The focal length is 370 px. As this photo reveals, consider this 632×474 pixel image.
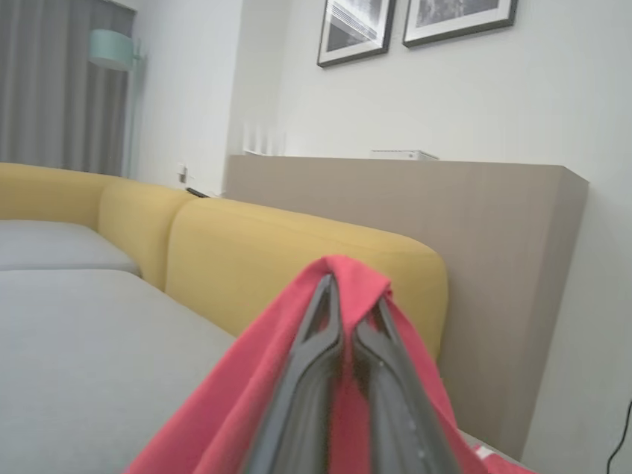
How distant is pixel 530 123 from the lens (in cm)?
104.3

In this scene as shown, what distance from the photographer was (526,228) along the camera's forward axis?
786 mm

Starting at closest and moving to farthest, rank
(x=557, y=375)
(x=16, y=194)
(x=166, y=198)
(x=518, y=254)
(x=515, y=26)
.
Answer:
(x=518, y=254) → (x=557, y=375) → (x=515, y=26) → (x=166, y=198) → (x=16, y=194)

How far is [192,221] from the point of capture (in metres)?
1.418

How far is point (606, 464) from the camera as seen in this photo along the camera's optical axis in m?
0.828

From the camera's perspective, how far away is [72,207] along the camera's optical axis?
238.0 cm

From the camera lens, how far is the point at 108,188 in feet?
7.742

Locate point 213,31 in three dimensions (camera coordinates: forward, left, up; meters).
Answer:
(2.039, 0.547, 1.100)

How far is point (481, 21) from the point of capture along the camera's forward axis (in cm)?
115.3

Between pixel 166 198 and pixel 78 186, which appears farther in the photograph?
pixel 78 186

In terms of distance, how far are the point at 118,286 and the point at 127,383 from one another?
0.607 m

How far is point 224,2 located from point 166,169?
105.5 cm

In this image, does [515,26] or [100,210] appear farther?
[100,210]

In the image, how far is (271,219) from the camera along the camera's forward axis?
1.089 m

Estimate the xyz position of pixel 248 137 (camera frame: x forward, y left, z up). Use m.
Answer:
(1.884, 0.331, 0.495)

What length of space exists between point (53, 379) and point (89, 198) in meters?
2.091

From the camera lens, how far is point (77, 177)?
2433 millimetres

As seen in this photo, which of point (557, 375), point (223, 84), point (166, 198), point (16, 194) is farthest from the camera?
point (16, 194)

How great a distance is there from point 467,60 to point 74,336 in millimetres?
1364

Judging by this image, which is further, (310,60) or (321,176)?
(310,60)

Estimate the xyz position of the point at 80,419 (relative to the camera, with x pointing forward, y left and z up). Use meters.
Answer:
(0.543, 0.350, -0.272)

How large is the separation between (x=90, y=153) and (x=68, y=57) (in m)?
0.729

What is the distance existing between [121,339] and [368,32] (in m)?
1.421
